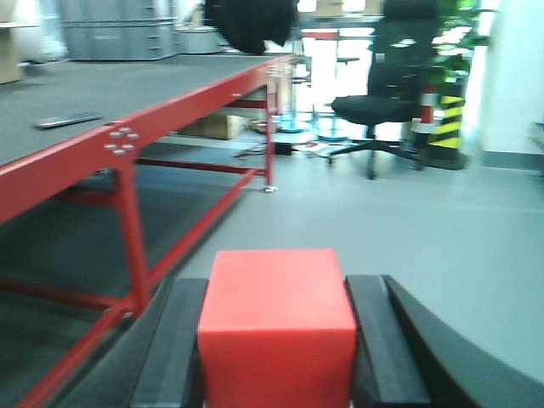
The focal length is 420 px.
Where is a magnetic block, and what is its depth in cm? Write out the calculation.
Location: (278, 329)
Edges: (199, 328), (355, 328)
Size in pixels = 355 − 199 = 156 px
Real size ≈ 3.3 cm
Depth = focal length × real size / size in pixels = 420 × 3.3 / 156 = 8.9 cm
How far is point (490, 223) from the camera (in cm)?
214.1
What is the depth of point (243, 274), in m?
0.10
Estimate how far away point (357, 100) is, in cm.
279.2
